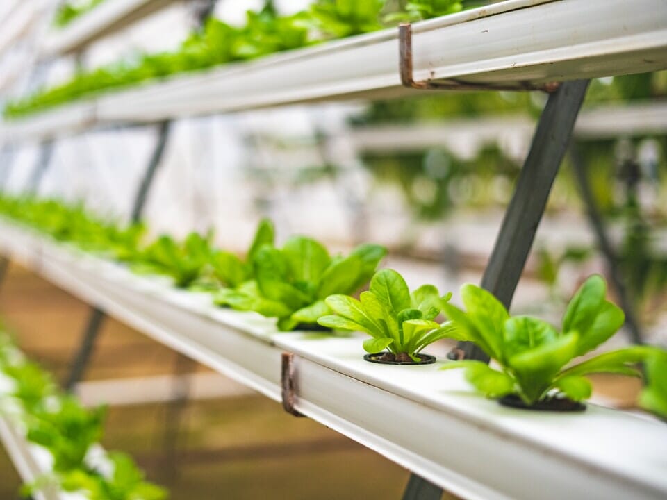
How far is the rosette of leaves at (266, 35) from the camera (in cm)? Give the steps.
Endpoints: (234, 43), (308, 26)
Real size ≈ 11.4 cm
Size in pixels = √((308 − 234)² + (43 − 26)²) = 76 px
Focal length ≈ 820 px
Distance = focal length × real size / size in pixels = 820 × 11.4 / 76 = 123.0 cm
